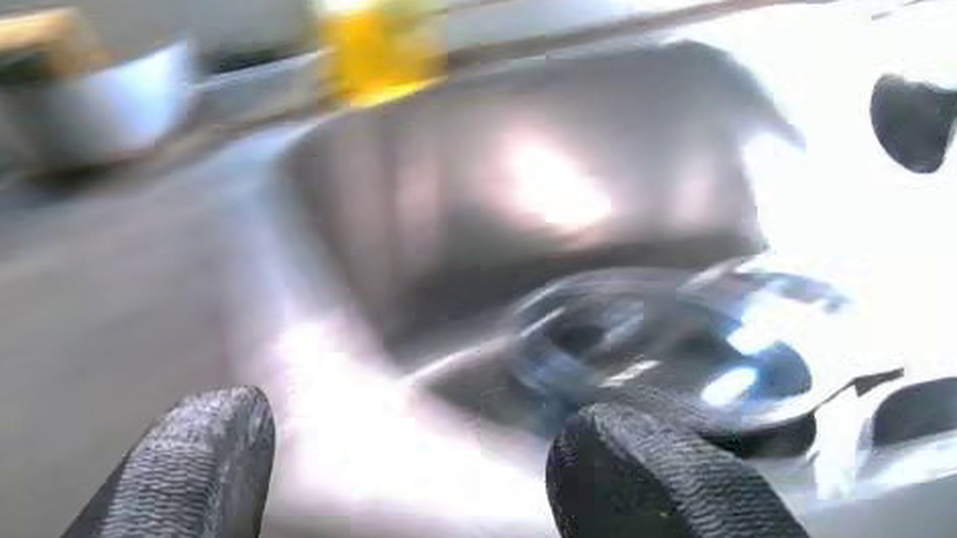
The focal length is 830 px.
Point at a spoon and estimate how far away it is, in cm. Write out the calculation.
Position in the image: (913, 117)
Endpoints: (935, 86), (938, 168)
Span in pixels = √((938 - 935)² + (168 - 86)²) = 82 px
Actual span ≈ 5.0 cm
Depth = focal length · actual span / span in pixels = 830 · 5.0 / 82 = 50.6 cm
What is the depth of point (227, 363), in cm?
25.1
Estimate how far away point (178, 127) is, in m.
0.535
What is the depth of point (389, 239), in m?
0.554
